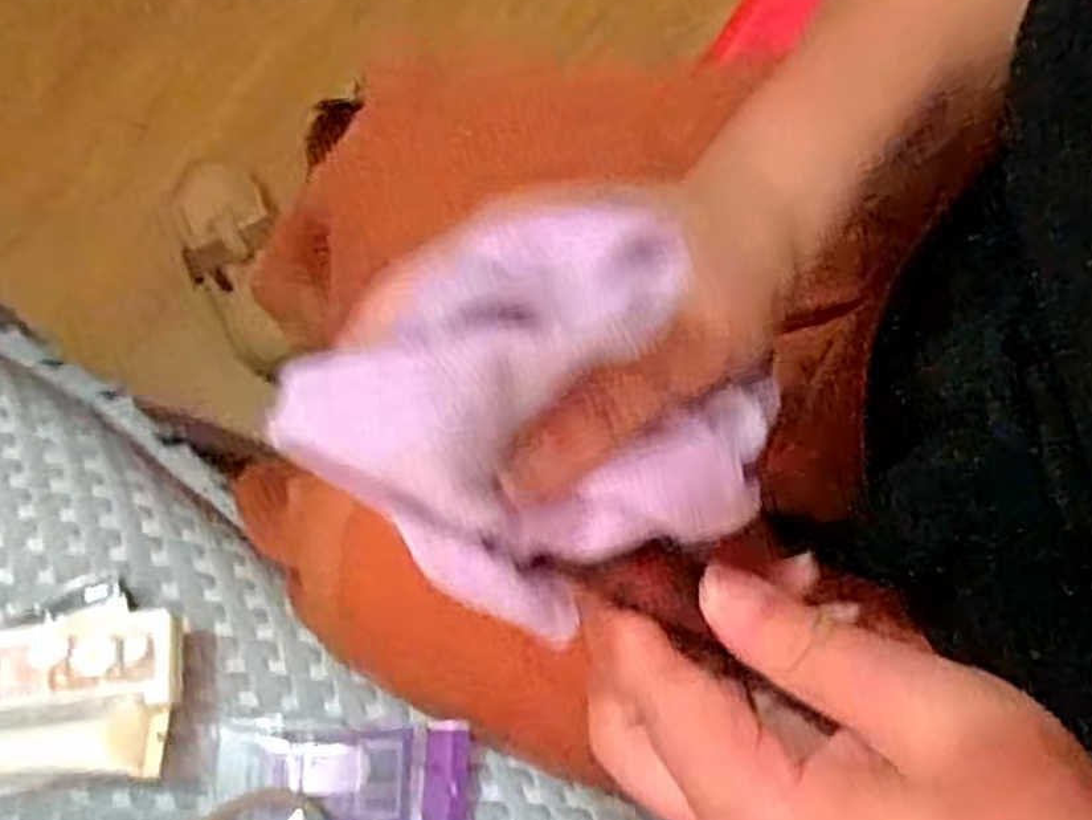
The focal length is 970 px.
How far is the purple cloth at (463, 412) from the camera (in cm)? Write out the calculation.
Edge pixels: (280, 457), (669, 220)
Real size ≈ 9.3 cm
Size in pixels = √((669 - 280)² + (457 - 220)²) = 456 px
Depth = focal length · real size / size in pixels = 970 · 9.3 / 456 = 19.8 cm
